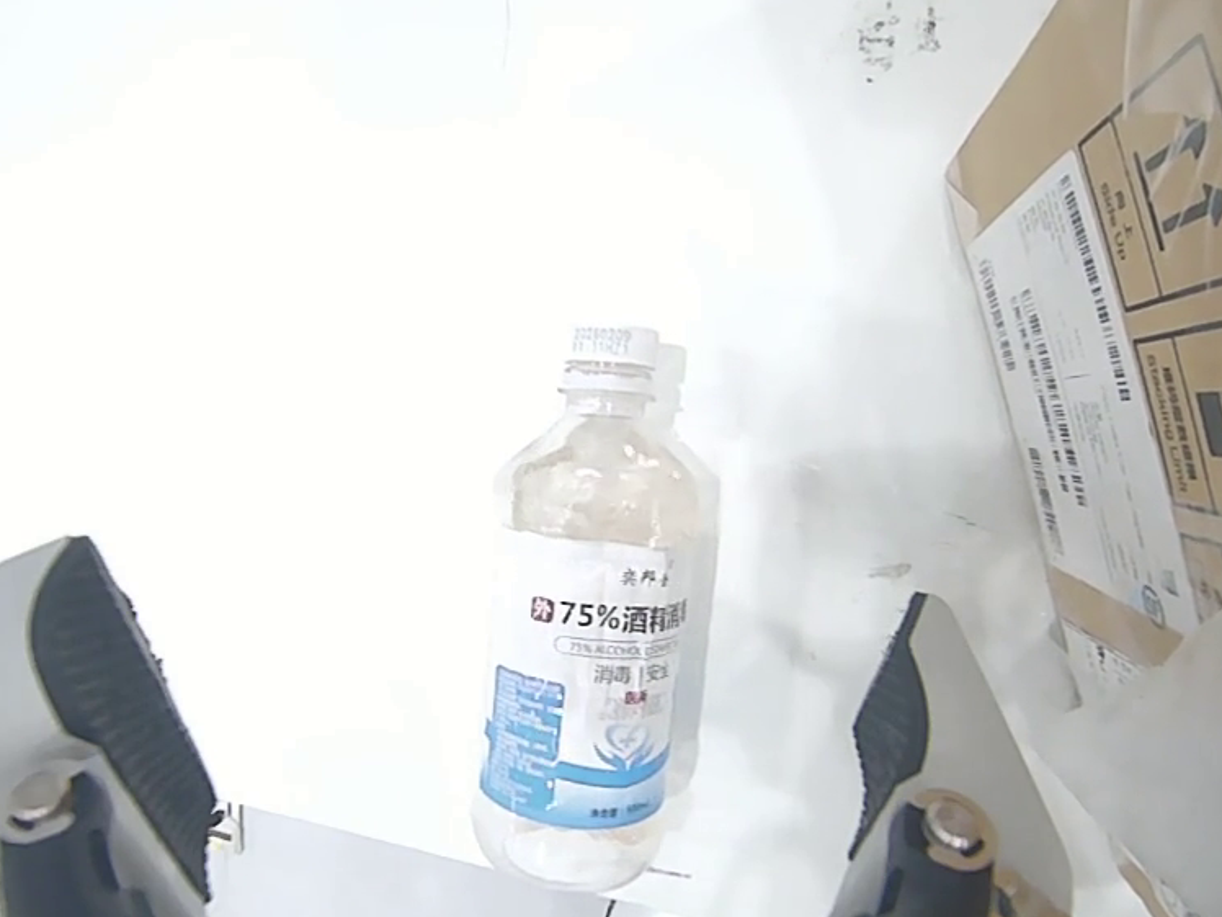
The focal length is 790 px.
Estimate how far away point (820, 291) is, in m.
0.254
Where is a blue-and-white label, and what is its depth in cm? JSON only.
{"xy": [584, 618], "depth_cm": 23.0}
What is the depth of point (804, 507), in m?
0.268
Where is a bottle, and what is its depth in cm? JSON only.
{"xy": [598, 504], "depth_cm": 23.1}
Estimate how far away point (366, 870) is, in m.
1.067
